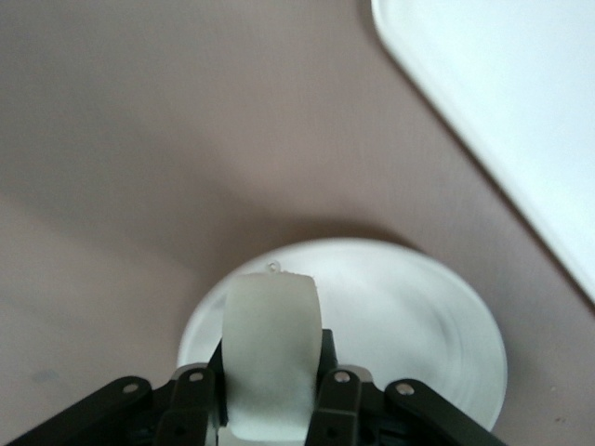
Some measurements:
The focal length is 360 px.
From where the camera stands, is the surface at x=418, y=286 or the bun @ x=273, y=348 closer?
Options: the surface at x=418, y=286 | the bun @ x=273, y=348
the bun @ x=273, y=348
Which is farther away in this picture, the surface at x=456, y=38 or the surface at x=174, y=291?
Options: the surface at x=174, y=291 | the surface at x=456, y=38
the surface at x=174, y=291
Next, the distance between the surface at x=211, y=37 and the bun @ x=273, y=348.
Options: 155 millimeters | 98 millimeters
155 millimeters
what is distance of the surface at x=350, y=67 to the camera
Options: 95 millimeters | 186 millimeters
186 millimeters
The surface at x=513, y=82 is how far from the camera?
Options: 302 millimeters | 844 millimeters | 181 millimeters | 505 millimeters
181 millimeters
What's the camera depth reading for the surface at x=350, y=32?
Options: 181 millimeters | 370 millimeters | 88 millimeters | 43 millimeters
181 millimeters
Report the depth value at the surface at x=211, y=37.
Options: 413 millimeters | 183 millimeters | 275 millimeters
183 millimeters
